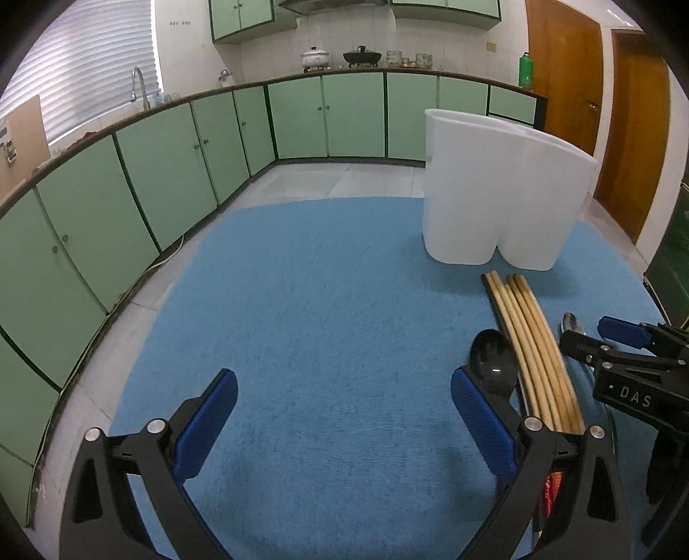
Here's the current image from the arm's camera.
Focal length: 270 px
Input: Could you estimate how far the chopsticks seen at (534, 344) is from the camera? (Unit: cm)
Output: Around 15.2 centimetres.
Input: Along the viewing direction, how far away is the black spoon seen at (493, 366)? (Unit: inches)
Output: Around 5.2 inches.
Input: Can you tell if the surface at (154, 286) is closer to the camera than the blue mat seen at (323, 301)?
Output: No.
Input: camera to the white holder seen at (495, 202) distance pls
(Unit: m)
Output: Around 0.173 metres.
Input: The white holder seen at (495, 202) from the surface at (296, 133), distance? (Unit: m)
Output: Around 2.123 metres.
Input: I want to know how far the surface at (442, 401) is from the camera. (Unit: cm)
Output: Around 13.9 centimetres.
